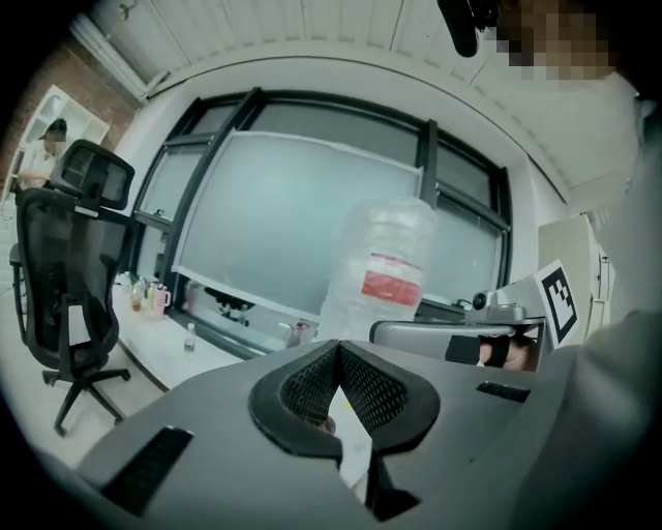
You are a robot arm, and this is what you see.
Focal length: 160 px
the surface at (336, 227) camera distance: 95.5 cm
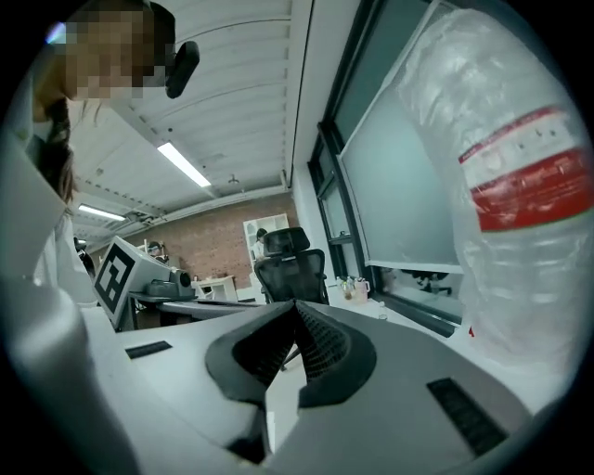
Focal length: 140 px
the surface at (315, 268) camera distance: 101.8 cm
